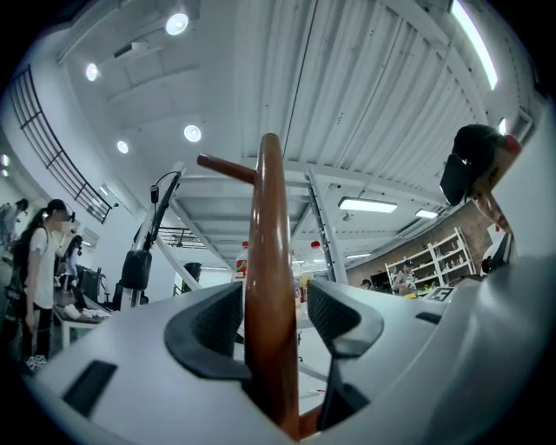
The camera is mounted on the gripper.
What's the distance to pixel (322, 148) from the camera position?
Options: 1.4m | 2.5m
1.4m
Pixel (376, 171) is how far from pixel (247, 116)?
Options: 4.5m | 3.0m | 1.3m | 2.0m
2.0m
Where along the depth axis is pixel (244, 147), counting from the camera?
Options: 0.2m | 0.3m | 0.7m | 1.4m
1.4m
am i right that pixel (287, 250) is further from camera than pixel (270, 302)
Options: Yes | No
Yes
